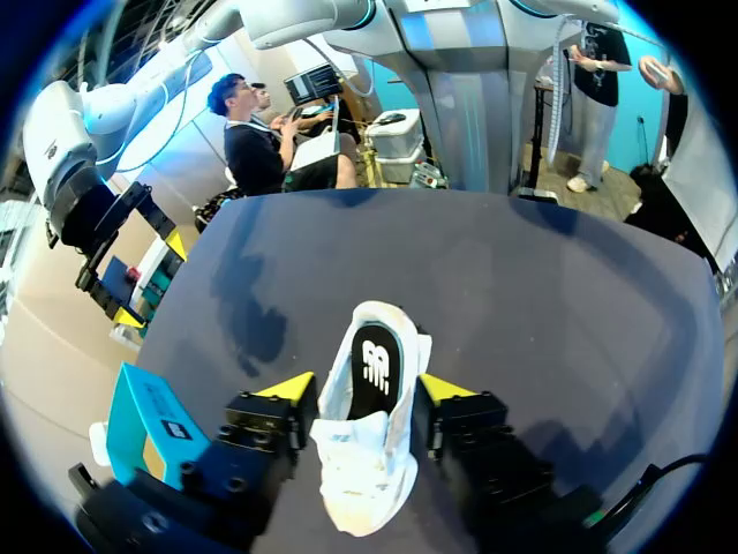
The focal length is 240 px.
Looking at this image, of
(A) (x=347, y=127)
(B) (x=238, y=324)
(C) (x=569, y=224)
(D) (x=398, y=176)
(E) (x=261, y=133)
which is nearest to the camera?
(C) (x=569, y=224)

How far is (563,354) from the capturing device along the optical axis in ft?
0.77

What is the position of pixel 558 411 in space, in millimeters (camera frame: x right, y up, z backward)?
(241, -161, -202)

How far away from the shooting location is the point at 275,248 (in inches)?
21.20

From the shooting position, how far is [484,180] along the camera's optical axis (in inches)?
26.33

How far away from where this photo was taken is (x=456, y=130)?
58.0 centimetres

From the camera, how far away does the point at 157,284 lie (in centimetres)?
117.3

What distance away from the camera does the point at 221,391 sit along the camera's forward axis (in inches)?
14.89

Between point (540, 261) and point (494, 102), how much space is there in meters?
0.46

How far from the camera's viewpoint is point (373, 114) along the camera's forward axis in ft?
7.75

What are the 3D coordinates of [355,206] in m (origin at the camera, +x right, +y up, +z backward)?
(-0.024, 0.169, -0.520)

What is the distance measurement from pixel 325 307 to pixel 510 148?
708mm

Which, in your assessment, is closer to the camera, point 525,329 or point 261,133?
point 525,329

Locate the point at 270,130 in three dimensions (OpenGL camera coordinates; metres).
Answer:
(-0.559, 0.879, -1.137)

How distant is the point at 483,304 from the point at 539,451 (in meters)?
0.22

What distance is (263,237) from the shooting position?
584mm

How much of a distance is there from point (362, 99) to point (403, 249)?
2770 mm

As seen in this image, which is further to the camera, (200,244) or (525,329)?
(200,244)

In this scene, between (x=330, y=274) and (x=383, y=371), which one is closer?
(x=383, y=371)

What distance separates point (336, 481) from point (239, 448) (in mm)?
186

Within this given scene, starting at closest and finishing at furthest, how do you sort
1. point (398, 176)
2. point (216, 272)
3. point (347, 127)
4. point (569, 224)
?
point (569, 224)
point (216, 272)
point (398, 176)
point (347, 127)

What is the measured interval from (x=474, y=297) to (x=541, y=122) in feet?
3.46

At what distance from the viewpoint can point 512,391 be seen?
9.54 inches
